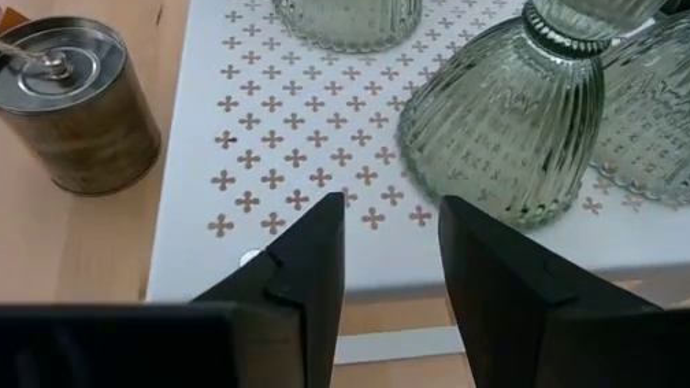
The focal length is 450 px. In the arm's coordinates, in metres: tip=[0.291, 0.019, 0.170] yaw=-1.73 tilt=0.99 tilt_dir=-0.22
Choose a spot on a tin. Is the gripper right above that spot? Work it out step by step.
Tin: at (75, 111)
Spot straight below the gripper: (379, 267)
Offset right in the picture ~ -0.152 m
Offset up in the picture ~ 0.102 m
Picture right, in the arm's axes = (cos(yaw), sin(yaw)) = (cos(-1.73), sin(-1.73)) = (-0.159, -0.987)
Picture up, in the arm's axes = (-sin(yaw), cos(yaw)) = (0.987, -0.159)
Move = offset right * picture right + offset up * picture up = -0.152 * (-0.159, -0.987) + 0.102 * (0.987, -0.159) = (0.125, 0.134) m
New position = tip + move = (0.291, 0.019) + (0.125, 0.134) = (0.416, 0.153) m
Distance to move = sqrt(0.125**2 + 0.134**2) = 0.183 m
Lined up (within 0.02 m)? 0.183 >= 0.02, so no
